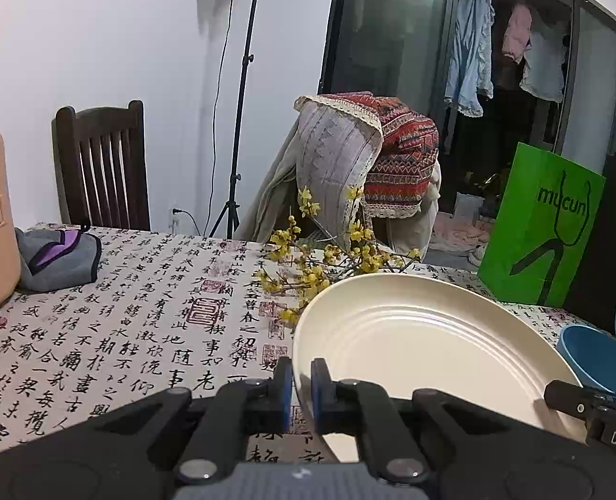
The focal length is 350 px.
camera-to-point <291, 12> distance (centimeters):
150.5
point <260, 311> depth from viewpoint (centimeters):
44.5
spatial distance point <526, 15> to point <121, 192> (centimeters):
300.2
